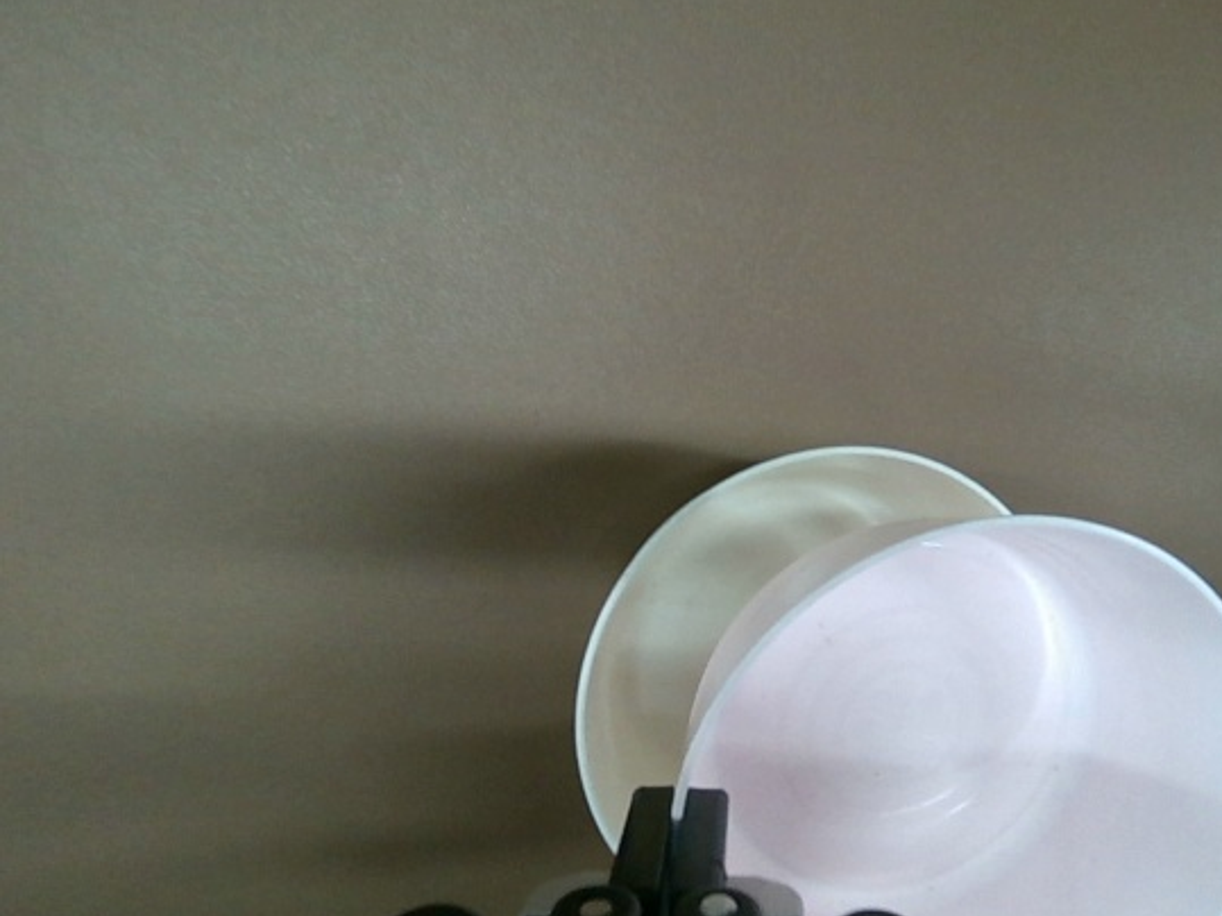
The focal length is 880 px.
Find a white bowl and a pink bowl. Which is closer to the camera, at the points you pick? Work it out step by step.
White bowl: pixel (703, 581), depth ≈ 22.5 cm
Pink bowl: pixel (1000, 749), depth ≈ 20.4 cm
Comparison: 20.4 < 22.5
Answer: pink bowl
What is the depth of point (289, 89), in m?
0.190
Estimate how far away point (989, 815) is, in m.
0.204
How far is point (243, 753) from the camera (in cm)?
21.5
